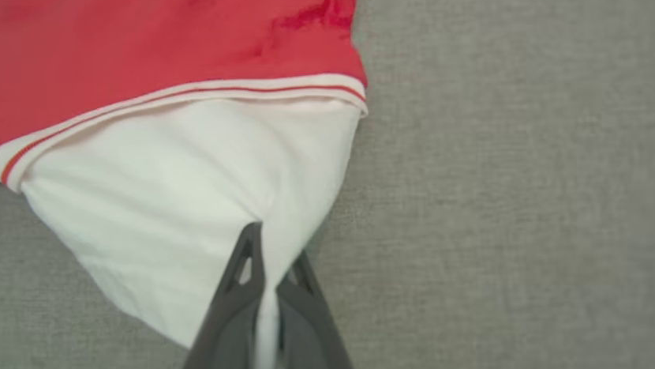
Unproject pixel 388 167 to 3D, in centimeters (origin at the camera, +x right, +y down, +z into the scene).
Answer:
(2.6, -0.7, 17.5)

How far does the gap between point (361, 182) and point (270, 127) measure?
50mm

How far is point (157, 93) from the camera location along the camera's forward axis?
15.9 cm

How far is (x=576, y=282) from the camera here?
16.1cm

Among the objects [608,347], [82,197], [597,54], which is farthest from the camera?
[597,54]

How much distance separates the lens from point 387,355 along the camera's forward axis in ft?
0.50

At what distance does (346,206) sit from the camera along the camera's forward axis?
0.17 m

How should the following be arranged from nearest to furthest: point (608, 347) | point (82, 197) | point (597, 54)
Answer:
point (82, 197) → point (608, 347) → point (597, 54)

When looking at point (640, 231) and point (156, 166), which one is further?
point (640, 231)

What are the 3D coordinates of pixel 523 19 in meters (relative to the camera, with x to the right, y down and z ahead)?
(0.094, -0.079, 0.204)

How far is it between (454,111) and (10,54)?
0.23 m

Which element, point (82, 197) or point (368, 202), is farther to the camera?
point (368, 202)

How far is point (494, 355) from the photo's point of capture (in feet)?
0.50

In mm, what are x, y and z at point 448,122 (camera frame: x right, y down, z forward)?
(53, -28, 183)

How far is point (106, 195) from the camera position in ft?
0.43

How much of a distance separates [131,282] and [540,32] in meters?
0.21

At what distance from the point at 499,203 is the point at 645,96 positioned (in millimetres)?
86

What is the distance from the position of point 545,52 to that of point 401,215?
10.5 centimetres

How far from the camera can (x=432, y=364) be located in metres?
0.15

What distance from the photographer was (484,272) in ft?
0.53

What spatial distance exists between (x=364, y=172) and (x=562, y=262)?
0.09 metres

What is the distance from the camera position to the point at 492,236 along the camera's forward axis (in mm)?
166
